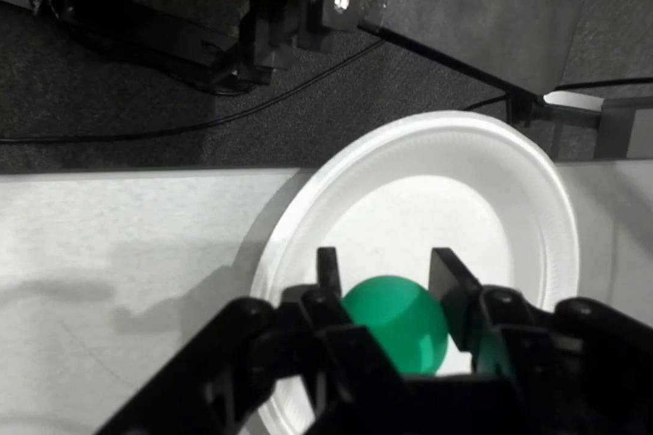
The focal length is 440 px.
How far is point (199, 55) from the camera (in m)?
0.878
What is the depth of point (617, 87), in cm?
122.2
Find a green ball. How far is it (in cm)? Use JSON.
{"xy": [390, 306], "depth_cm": 15.3}
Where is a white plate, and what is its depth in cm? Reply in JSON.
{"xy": [441, 182], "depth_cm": 26.6}
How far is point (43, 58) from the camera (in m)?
0.858
